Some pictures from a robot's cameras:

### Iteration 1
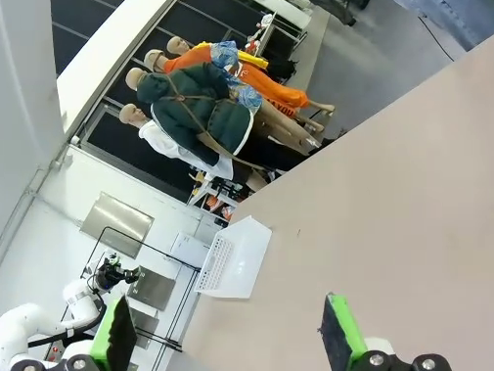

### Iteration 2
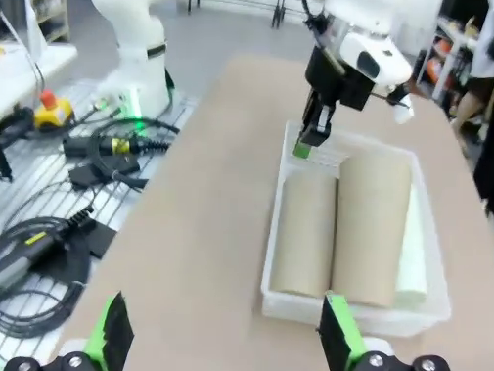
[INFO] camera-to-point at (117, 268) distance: 15.7 inches
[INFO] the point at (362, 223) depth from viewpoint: 13.5 inches
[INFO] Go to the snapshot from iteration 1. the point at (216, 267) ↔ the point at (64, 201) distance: 142.0 inches
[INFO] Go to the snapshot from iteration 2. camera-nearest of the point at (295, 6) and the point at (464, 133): the point at (464, 133)
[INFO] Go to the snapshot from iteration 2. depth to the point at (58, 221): 23.0 inches
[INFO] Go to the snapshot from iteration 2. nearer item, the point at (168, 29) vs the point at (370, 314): the point at (370, 314)
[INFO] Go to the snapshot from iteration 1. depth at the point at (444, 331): 13.0 inches
